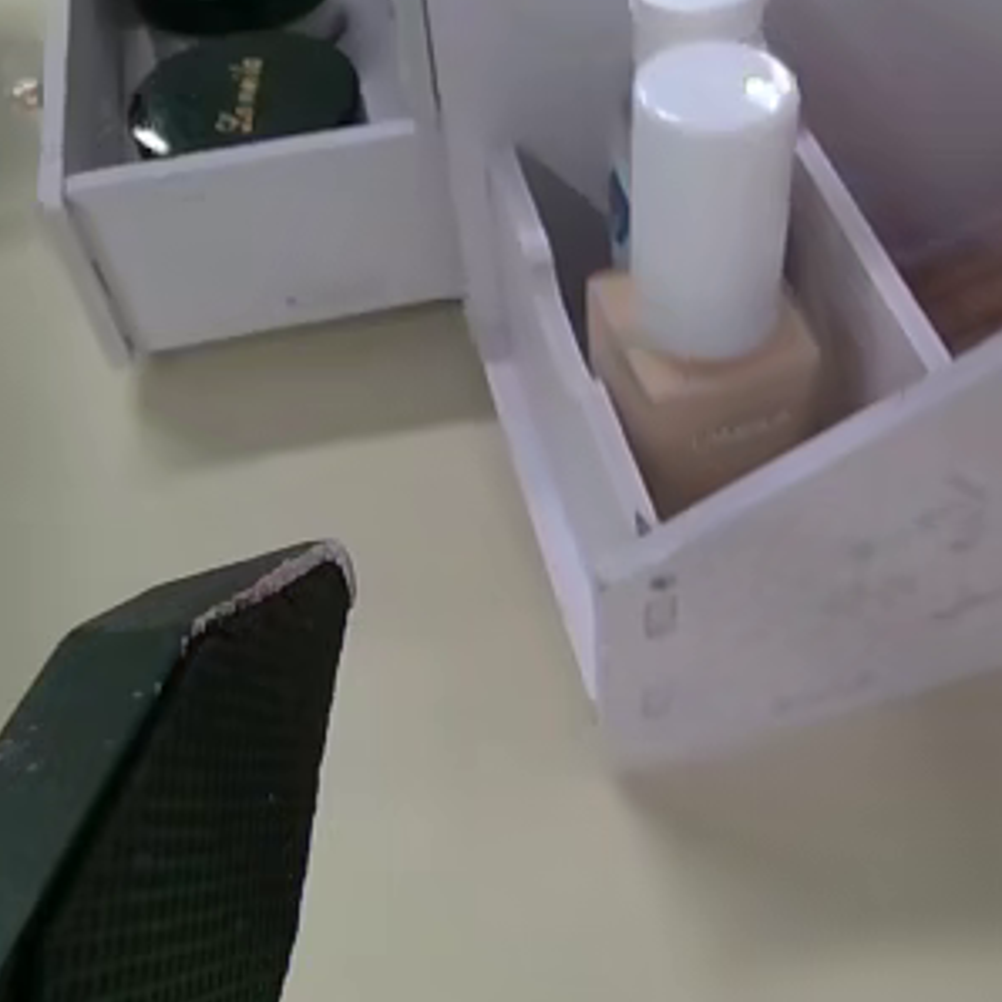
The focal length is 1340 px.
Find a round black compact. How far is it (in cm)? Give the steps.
Pixel: (253, 85)
Edge pixels: (129, 109), (354, 69)
Span in the image = √((354 - 129)² + (109 - 69)²) = 229 px
Physical span ≈ 5.2 cm
Depth = focal length × physical span / span in the image = 1340 × 5.2 / 229 = 30.4 cm
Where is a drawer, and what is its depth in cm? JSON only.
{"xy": [321, 226], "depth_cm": 29.2}
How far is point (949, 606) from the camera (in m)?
0.236
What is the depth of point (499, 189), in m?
0.265
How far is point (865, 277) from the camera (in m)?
0.222
